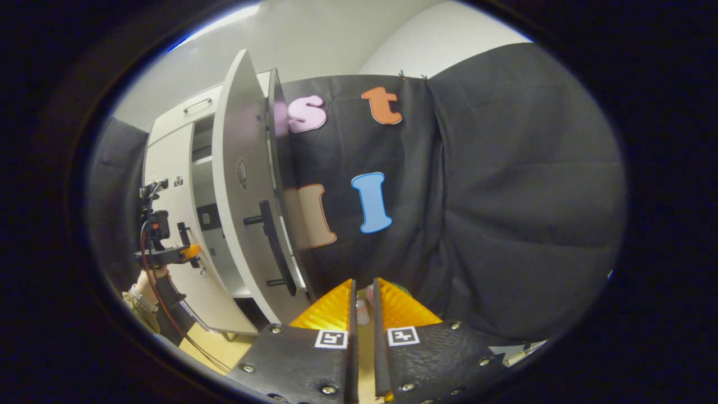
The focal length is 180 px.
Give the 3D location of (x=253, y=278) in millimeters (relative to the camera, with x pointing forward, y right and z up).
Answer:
(160, -120, -92)

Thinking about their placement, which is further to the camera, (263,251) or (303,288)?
(303,288)

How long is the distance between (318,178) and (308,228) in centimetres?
24.0

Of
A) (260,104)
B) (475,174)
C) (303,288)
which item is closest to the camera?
(260,104)

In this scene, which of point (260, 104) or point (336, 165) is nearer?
point (260, 104)

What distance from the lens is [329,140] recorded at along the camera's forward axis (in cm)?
71.8

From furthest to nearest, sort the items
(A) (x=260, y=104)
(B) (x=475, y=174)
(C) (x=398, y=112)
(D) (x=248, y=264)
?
(C) (x=398, y=112), (B) (x=475, y=174), (A) (x=260, y=104), (D) (x=248, y=264)

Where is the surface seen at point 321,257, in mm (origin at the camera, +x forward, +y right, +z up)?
(753, -171, -258)

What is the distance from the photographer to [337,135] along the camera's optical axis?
2.381ft

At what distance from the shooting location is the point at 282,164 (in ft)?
1.391

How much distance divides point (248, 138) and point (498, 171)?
2.415ft

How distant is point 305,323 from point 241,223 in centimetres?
15.3

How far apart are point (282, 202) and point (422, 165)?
2.050ft

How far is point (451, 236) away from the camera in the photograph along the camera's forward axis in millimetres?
799

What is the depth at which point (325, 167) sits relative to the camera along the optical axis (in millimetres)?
723

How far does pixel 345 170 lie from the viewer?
2.449ft

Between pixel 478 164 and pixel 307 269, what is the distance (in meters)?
0.730

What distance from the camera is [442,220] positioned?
82.6 cm

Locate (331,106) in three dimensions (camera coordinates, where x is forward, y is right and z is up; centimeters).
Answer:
(70.9, -13.6, 52.4)

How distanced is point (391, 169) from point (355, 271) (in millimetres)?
571

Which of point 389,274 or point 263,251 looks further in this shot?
point 389,274

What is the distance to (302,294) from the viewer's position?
36.0 cm

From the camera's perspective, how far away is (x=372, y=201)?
0.774 metres
